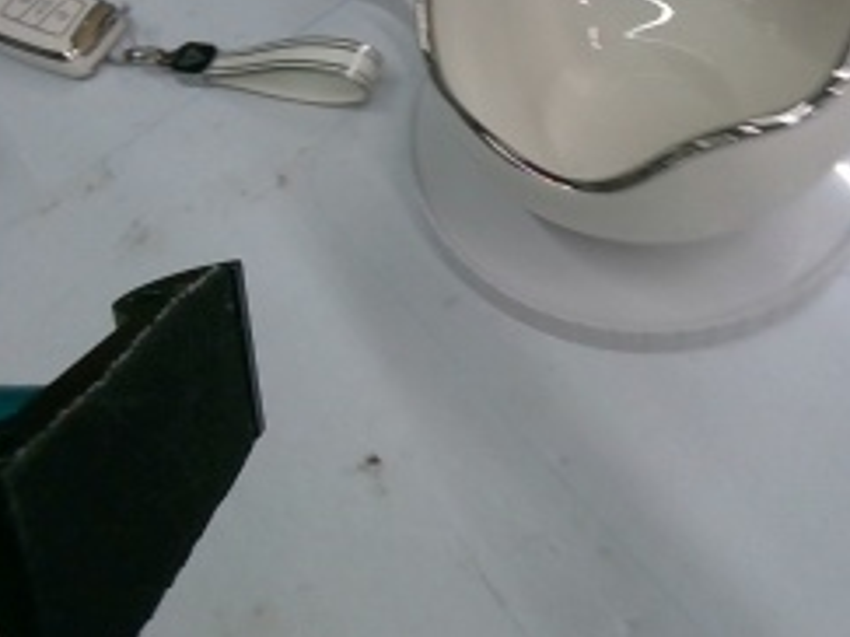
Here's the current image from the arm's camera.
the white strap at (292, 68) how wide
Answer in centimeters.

2.3 cm

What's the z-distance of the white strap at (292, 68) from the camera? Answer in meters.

0.284 m

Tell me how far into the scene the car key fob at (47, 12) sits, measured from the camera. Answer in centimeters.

31.4 cm

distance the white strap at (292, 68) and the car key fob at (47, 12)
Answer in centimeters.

12.0 cm

